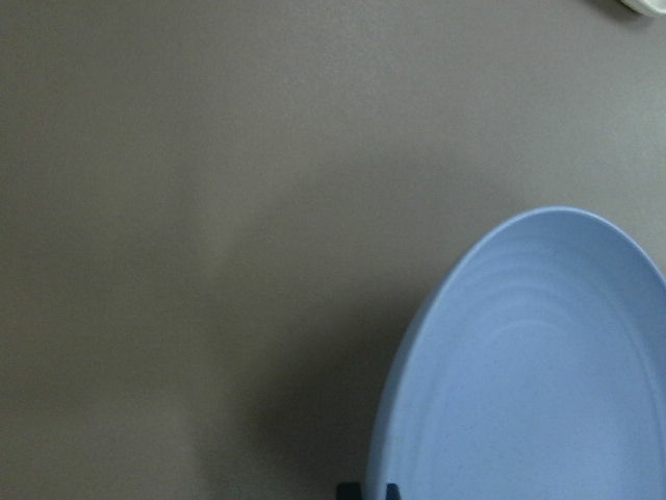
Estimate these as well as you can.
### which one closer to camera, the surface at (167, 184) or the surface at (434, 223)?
the surface at (167, 184)

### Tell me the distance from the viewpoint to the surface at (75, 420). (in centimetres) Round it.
around 17cm

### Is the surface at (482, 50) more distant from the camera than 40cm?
nope

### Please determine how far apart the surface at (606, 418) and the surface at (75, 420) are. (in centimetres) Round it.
around 23cm

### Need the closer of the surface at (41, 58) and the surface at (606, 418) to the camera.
the surface at (41, 58)

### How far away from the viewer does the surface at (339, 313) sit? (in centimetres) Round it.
around 22cm

